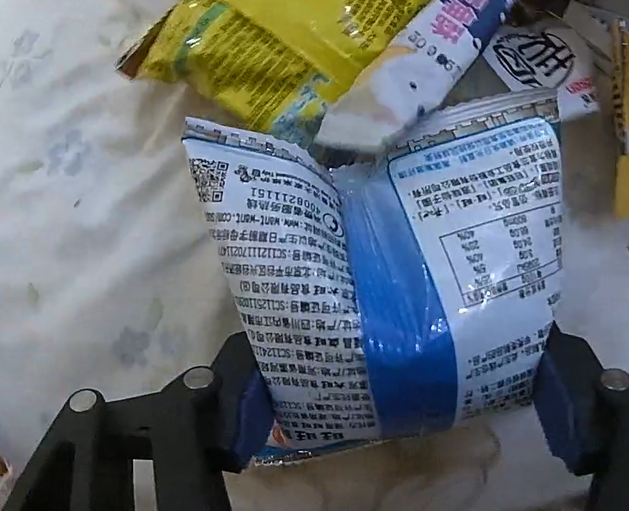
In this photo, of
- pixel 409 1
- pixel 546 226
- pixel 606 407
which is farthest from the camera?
pixel 409 1

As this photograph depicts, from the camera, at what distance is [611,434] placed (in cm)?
5.7

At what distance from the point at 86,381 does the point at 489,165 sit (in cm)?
15.2

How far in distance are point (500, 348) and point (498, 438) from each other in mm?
73

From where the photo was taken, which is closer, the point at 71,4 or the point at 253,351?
the point at 253,351

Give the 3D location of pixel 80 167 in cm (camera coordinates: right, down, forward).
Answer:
(-9.1, -2.9, 14.1)

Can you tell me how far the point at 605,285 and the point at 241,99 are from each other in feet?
0.487

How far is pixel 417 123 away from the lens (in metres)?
0.099

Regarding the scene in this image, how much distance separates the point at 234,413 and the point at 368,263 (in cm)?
4.2

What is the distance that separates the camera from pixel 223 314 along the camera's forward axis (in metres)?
0.135

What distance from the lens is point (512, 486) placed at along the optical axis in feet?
0.431

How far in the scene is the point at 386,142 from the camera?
0.326 ft

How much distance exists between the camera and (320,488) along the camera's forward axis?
134mm

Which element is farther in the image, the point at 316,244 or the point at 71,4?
the point at 71,4

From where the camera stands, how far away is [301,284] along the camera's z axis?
3.31 inches

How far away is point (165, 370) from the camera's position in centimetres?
13.6

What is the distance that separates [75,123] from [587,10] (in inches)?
8.65

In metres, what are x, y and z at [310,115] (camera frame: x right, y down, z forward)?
(-0.002, -0.044, 0.129)

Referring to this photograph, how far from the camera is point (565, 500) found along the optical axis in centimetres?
13.0

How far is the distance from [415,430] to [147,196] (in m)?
0.111

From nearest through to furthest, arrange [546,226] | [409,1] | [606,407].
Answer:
[606,407]
[546,226]
[409,1]

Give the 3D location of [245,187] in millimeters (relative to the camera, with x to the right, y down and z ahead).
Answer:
(-14, -14, 86)

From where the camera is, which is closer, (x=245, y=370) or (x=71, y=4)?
(x=245, y=370)
